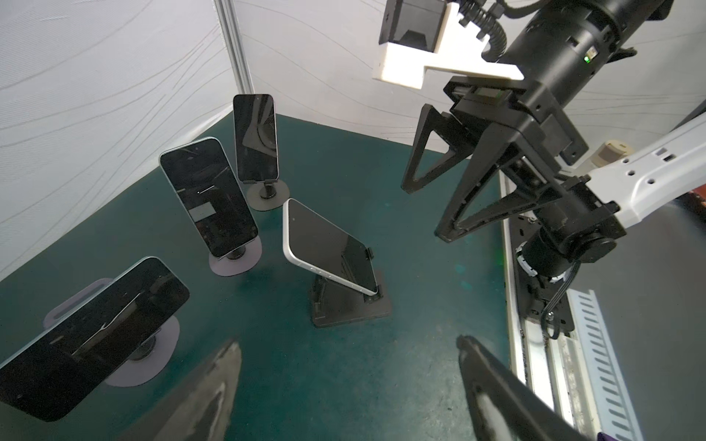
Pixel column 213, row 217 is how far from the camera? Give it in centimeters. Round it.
Approx. 33 cm

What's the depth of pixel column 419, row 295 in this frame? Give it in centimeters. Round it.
Approx. 38 cm

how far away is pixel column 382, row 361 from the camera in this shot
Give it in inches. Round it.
Approx. 13 in

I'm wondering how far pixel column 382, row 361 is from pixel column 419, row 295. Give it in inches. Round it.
Approx. 4 in

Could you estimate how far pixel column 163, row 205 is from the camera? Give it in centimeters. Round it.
Approx. 48 cm

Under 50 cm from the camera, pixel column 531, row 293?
Yes

